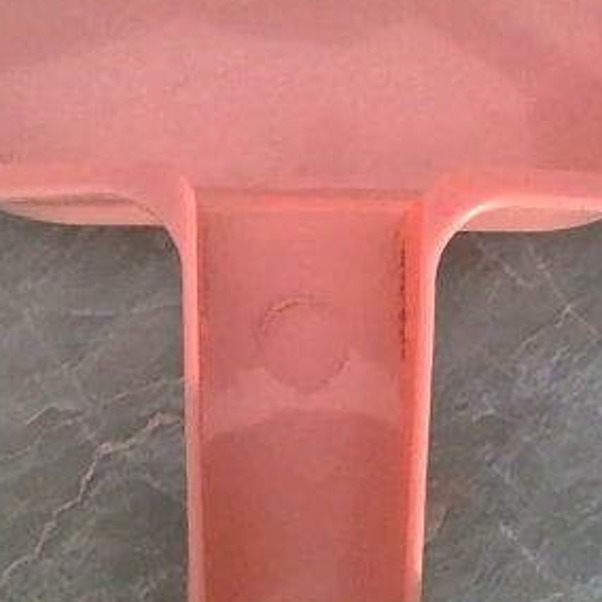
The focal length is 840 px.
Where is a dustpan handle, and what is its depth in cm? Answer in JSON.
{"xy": [310, 295], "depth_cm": 8.8}
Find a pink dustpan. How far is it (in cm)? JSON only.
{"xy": [321, 79], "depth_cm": 12.0}
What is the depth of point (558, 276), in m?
0.122
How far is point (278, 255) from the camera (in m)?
0.088
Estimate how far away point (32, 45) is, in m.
0.119
